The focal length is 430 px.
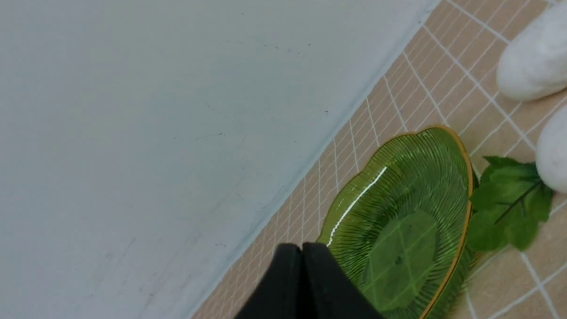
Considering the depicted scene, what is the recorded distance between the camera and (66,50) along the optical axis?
723mm

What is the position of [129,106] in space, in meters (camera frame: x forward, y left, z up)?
(0.782, 0.278, 0.096)

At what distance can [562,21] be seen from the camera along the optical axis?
313mm

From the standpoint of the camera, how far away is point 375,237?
47.7 centimetres

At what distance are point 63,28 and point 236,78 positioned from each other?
0.288m

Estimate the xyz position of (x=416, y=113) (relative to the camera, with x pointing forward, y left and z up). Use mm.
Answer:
(547, -169, 59)

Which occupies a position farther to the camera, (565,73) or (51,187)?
(51,187)

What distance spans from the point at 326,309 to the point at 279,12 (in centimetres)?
67.9

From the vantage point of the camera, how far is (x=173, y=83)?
2.507 feet

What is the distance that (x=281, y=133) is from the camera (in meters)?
0.822

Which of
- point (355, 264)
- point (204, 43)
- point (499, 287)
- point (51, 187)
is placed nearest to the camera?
point (499, 287)

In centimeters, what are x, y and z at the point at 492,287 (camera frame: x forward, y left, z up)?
(30.7, -15.0, -9.2)

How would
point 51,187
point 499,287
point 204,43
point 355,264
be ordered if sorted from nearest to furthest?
point 499,287
point 355,264
point 204,43
point 51,187

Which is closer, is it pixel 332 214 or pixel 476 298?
pixel 476 298

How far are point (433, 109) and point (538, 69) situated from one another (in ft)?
0.594

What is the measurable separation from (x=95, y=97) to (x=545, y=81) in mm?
692

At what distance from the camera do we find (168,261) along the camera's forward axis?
97.7 centimetres

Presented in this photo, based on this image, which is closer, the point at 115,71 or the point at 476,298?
the point at 476,298

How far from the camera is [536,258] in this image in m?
0.287

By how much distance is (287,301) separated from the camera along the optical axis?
3.32 inches

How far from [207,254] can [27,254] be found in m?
0.384

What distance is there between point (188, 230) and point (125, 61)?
0.387 m

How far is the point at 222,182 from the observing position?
88.1 cm
